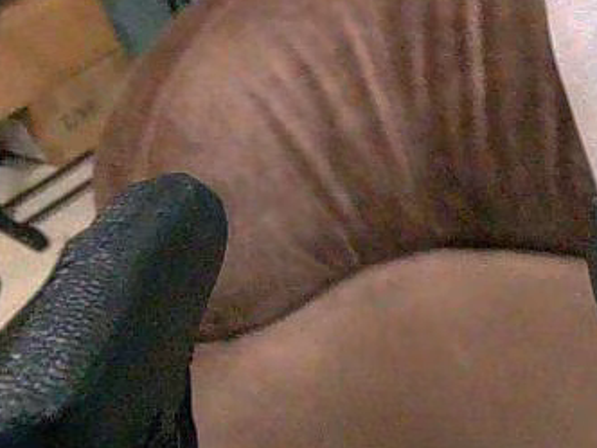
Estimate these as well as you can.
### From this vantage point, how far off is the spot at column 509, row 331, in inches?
About 24.2 in.

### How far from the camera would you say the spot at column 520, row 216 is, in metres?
Close to 0.686 m.

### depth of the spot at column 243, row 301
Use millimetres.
707 mm.

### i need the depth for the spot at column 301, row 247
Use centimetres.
71.8 cm from the camera.

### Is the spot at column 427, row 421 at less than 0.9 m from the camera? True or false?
true

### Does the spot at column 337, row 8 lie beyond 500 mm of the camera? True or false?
true

